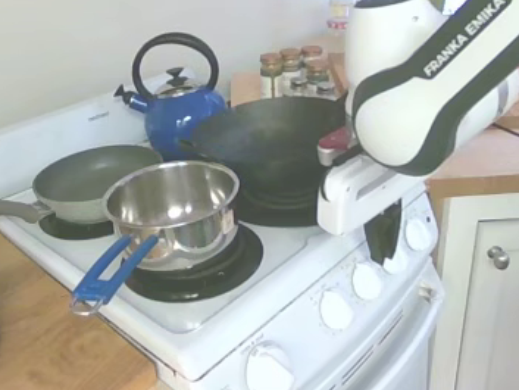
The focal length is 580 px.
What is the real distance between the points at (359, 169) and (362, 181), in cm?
1.6
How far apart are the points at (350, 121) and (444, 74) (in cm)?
20.5
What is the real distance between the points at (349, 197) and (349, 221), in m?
0.03
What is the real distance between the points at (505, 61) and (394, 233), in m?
0.37
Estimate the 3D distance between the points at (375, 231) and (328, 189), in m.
0.13
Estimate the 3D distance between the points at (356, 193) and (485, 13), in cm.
28.2
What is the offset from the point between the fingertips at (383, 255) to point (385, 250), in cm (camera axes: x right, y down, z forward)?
-0.2, -1.1, -2.1
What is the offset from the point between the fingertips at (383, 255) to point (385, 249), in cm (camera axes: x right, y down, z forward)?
-0.2, -1.3, -2.2
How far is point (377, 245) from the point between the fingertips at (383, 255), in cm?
2.8
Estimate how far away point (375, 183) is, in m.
0.66
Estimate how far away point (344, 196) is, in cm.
62.7
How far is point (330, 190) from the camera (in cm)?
63.1
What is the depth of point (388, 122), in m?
0.49
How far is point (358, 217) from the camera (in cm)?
65.4
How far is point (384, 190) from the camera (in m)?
0.67
